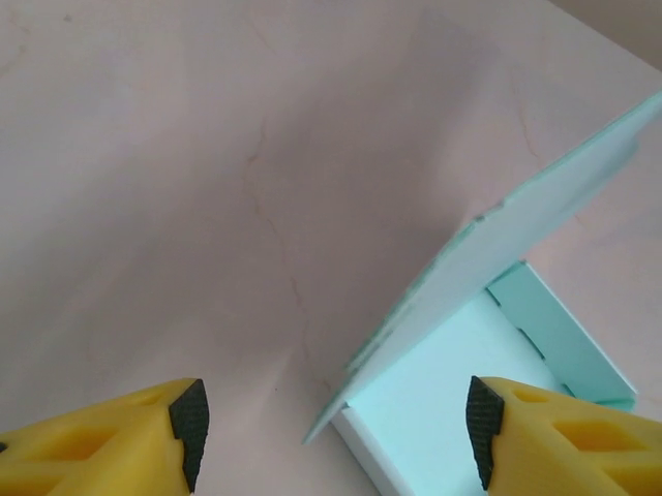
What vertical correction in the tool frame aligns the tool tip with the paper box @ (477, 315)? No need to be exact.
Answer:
Move the gripper 9 centimetres down.
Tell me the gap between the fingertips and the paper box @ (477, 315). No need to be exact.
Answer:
Distance is 21 centimetres.
